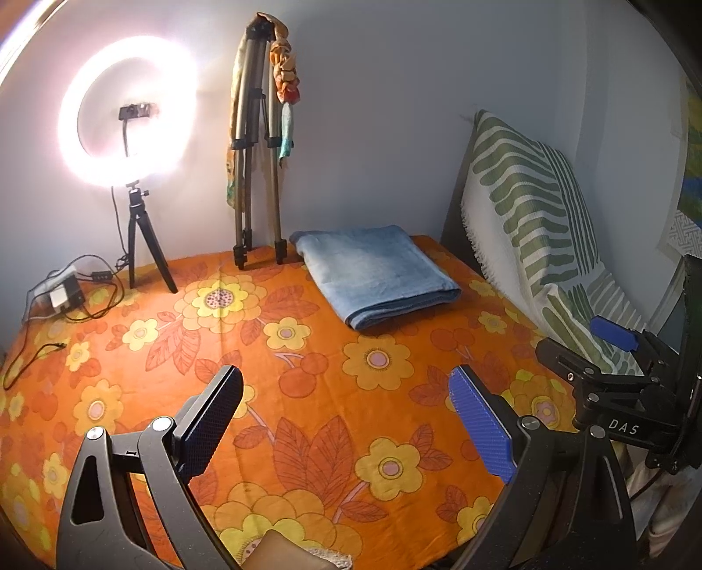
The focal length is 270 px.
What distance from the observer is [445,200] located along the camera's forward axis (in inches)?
27.10

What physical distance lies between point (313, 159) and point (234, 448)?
0.52 m

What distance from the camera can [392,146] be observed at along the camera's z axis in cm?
55.2

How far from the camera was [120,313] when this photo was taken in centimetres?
35.0

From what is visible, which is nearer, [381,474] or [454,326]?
[381,474]

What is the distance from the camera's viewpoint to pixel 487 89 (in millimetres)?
514

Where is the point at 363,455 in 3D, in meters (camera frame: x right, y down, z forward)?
(0.017, 0.168, 0.240)

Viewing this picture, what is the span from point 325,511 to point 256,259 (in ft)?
1.54

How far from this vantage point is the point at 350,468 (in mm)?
226

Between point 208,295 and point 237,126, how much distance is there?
286mm

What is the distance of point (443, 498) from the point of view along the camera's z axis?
19.8 cm

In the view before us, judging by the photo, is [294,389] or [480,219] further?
[480,219]

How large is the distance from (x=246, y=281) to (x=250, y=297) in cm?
5.1

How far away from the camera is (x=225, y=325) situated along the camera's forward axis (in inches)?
14.54

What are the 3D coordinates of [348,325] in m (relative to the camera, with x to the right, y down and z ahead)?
(0.002, 0.050, 0.401)

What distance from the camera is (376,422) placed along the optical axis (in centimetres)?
27.5

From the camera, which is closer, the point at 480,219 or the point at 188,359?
the point at 188,359
